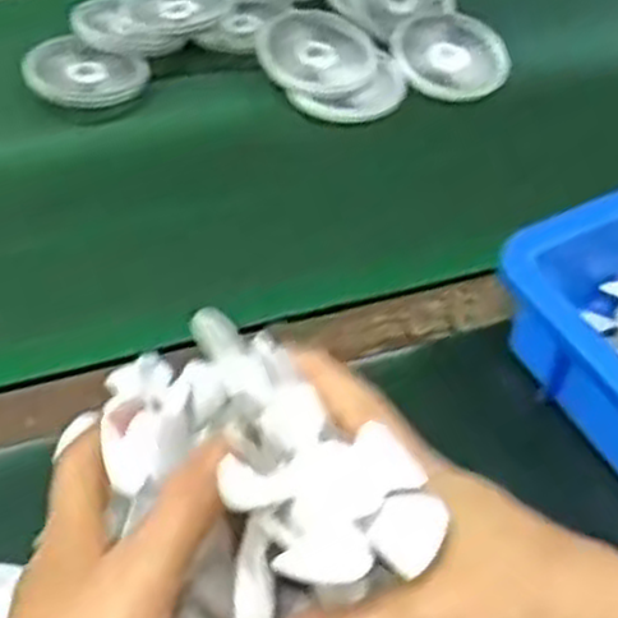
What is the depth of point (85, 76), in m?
0.738
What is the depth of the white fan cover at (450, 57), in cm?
78.7
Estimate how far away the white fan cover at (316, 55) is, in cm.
76.4
